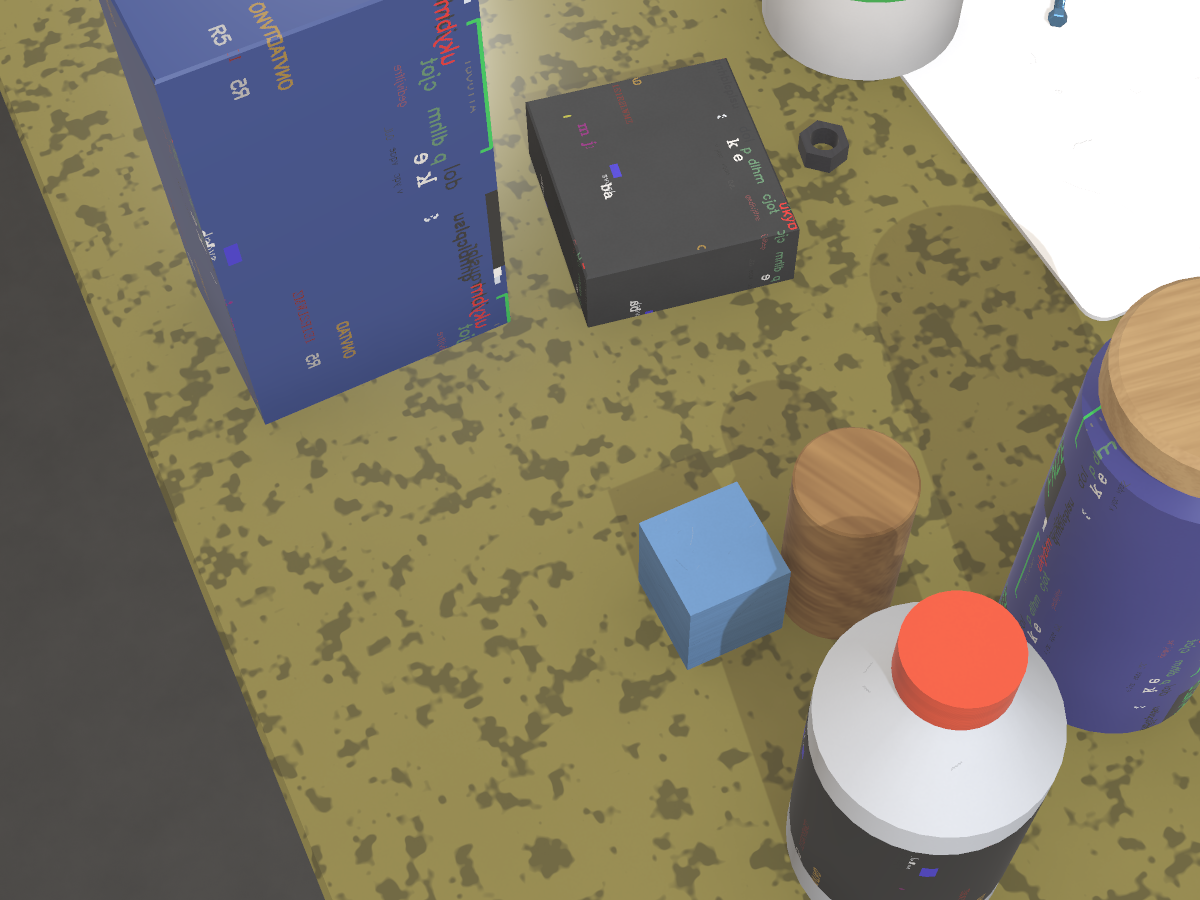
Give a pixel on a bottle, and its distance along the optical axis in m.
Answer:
(923,754), 0.431 m

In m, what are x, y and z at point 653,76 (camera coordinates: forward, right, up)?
(0.648, 0.019, 0.133)

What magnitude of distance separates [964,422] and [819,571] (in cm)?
10.4

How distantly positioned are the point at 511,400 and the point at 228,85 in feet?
0.555

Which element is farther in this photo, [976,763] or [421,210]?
[421,210]

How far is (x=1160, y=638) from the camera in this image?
48.4 centimetres

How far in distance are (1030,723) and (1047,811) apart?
0.109 m

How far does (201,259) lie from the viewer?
1.859ft

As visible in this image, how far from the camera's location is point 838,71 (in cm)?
67.9

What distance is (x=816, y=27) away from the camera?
666mm

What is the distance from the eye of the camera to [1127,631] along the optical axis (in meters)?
0.485

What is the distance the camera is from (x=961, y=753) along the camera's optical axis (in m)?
0.429

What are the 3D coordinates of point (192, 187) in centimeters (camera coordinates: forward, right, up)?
(50.3, -11.3, 7.3)

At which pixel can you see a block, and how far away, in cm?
(712, 575), 53.4 cm

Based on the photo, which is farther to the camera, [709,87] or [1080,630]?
[709,87]

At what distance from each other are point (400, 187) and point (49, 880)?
1087 millimetres

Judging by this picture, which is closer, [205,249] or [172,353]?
[205,249]

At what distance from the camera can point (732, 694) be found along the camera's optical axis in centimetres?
55.5

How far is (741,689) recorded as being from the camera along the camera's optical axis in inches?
21.90
